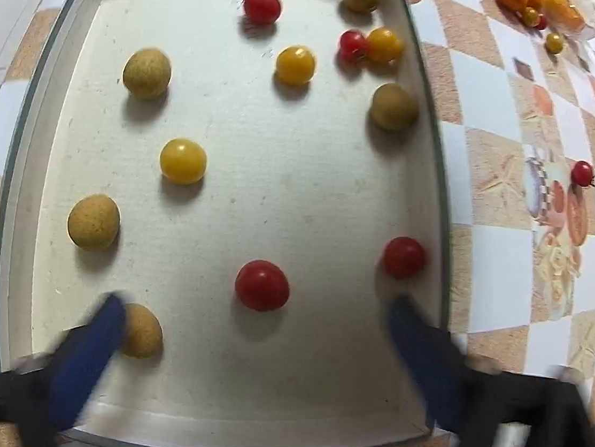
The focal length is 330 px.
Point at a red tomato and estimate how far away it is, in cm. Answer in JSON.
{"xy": [261, 285], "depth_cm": 13.6}
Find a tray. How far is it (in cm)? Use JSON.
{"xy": [306, 188], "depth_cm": 16.4}
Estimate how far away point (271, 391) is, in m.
0.143
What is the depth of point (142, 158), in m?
0.161
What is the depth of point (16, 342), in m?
0.123
